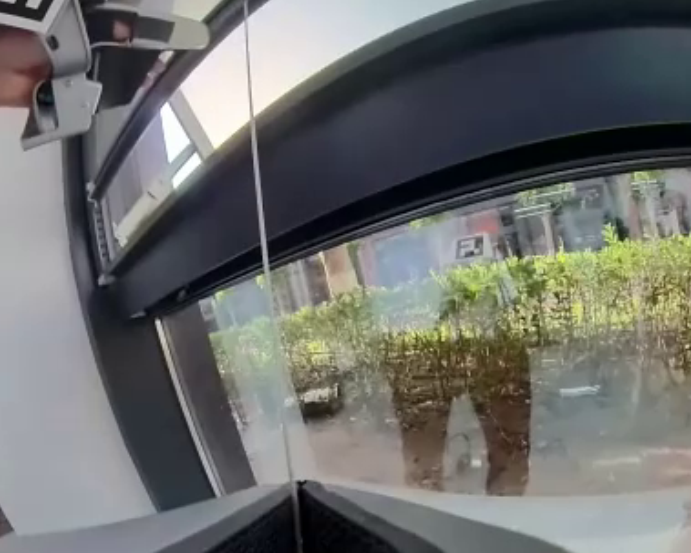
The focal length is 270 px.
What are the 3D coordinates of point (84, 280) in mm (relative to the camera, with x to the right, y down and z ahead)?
(-432, -19, 351)

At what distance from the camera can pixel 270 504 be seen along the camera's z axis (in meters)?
0.071

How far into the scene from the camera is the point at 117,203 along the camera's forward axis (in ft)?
1.341

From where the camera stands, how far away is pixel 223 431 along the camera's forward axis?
19.12 inches

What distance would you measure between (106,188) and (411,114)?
19.34 inches

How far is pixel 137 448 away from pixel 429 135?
0.592 m

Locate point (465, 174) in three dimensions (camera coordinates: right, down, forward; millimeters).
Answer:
(77, -68, 177)

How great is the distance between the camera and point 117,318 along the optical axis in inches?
14.77

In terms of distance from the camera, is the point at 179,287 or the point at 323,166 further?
the point at 179,287

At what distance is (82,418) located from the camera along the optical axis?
29.0cm

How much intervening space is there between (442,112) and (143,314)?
517 mm

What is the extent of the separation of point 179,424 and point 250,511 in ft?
1.641

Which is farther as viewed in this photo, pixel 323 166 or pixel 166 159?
pixel 166 159

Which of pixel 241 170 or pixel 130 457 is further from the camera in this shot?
pixel 130 457

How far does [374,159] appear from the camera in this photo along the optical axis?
0.173 meters

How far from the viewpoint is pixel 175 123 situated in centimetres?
57.9

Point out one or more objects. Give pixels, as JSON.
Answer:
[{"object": "thin pull cord", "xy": [263, 238]}]

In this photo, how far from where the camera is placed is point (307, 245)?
26.1 centimetres
